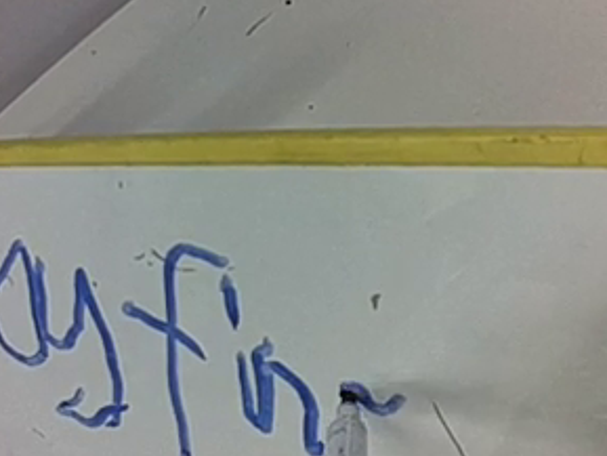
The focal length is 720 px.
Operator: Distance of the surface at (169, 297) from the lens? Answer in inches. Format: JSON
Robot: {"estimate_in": 6.5}
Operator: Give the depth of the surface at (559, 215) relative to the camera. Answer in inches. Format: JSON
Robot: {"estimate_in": 4.7}
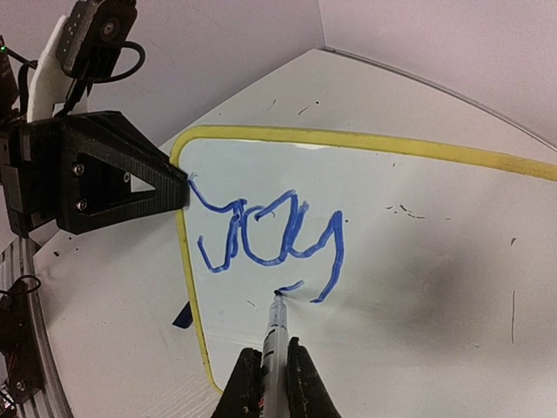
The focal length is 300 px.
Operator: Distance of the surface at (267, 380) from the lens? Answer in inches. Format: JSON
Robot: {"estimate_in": 3.0}
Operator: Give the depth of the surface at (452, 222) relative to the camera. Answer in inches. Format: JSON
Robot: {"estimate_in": 4.0}
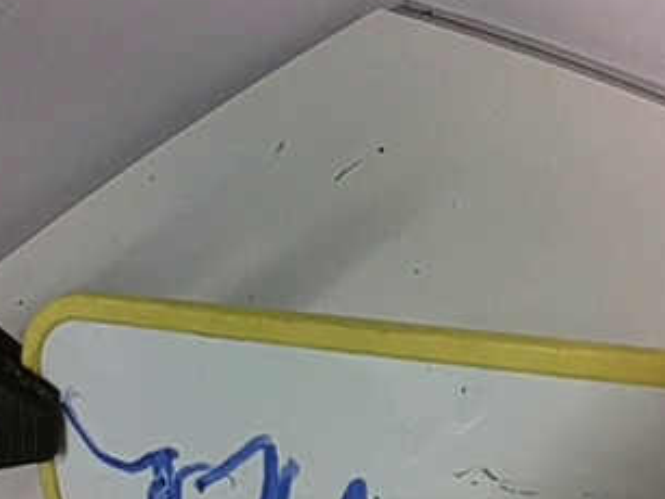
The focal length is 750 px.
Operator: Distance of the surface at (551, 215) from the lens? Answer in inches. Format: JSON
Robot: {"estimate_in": 17.3}
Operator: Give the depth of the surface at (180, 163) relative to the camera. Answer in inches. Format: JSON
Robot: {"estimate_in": 21.7}
